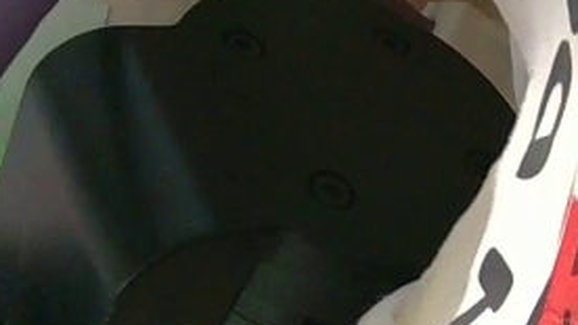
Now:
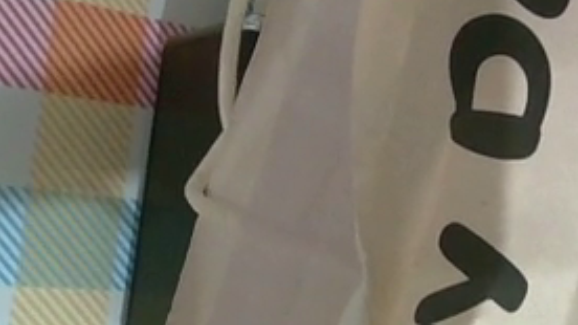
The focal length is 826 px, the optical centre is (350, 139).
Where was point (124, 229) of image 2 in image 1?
out of view
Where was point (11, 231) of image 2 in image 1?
out of view
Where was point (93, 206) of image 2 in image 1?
out of view
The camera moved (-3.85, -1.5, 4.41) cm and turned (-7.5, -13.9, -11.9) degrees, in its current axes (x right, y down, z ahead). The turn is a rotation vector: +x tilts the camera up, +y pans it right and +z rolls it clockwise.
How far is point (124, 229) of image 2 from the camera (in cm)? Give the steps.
Same point in image 1: out of view, so can't triangulate
Depth ≈ 77.7 cm
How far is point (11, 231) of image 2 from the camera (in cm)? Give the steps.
Same point in image 1: out of view, so can't triangulate
Depth ≈ 72.1 cm
